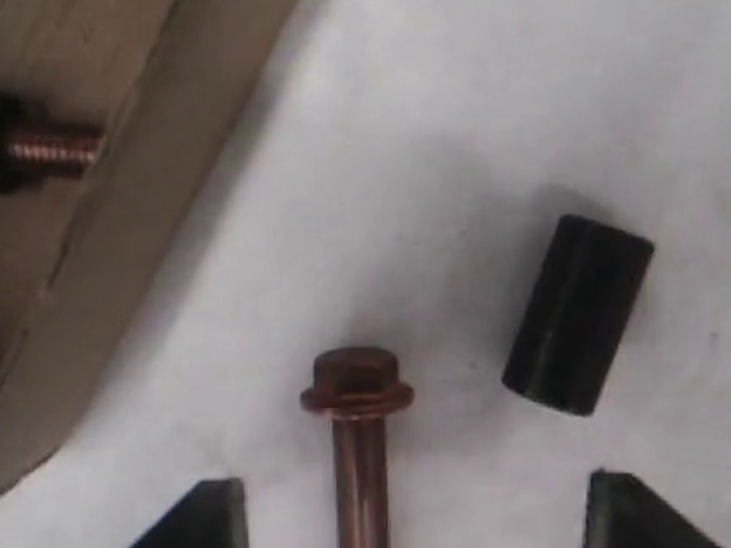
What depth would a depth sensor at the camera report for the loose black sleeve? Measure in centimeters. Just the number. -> 14.2
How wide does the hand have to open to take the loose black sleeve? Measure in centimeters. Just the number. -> 1.7
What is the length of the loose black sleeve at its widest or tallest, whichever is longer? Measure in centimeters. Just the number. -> 3.2
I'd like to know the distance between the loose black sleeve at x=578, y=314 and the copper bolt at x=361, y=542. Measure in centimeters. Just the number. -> 5.5
